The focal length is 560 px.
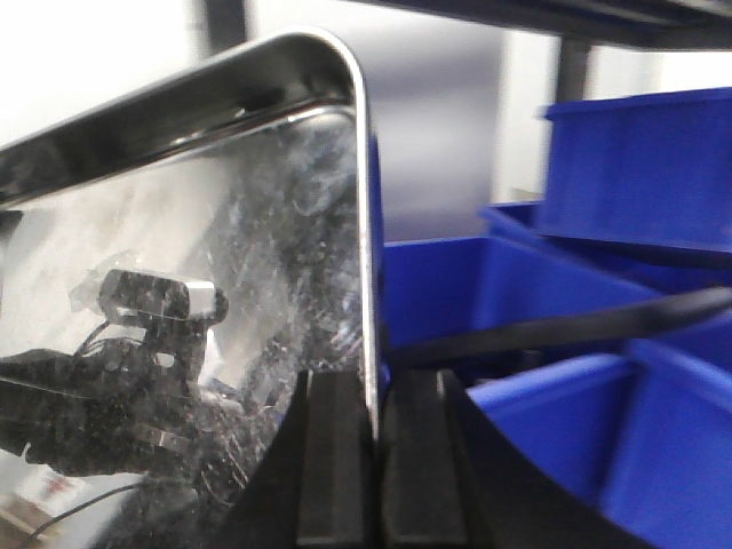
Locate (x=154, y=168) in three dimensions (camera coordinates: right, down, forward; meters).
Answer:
(-0.088, -0.036, 0.239)

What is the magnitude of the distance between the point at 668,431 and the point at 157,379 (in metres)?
0.425

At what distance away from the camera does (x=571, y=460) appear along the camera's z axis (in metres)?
0.512

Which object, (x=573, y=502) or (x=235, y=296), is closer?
(x=573, y=502)

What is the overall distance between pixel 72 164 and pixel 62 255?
1.73 inches

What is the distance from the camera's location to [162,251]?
22.2 centimetres

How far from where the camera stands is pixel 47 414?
9.25 inches

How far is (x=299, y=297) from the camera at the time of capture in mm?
181

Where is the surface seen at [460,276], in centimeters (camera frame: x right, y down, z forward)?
(15.3, 3.3, 92.2)

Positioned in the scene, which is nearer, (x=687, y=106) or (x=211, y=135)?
(x=211, y=135)

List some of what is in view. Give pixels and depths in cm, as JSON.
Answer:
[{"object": "silver tray", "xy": [230, 263], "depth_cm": 19.9}]

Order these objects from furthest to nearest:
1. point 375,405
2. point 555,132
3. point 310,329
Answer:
point 555,132
point 310,329
point 375,405

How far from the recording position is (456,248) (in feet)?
2.972

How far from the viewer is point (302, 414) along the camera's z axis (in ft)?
0.326

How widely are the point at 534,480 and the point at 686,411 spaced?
44.3cm

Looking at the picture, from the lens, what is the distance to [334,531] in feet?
0.234

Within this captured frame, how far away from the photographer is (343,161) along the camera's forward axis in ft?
0.634

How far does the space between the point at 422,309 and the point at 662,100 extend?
1.490 ft
